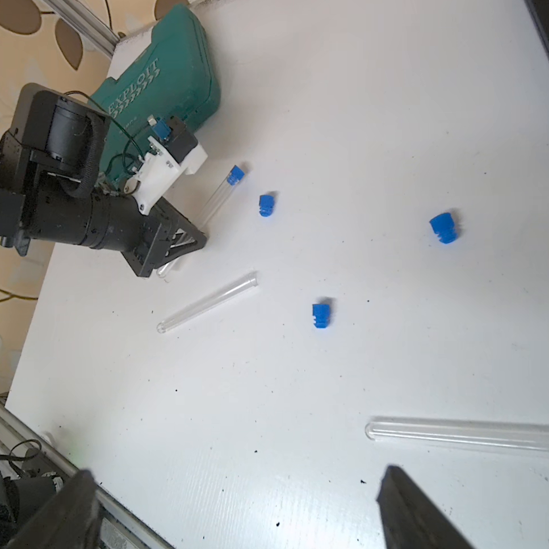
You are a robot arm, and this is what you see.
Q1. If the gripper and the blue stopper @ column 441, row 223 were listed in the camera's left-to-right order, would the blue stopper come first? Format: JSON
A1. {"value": "no"}

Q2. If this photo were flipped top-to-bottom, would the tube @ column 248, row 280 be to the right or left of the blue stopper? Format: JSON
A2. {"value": "left"}

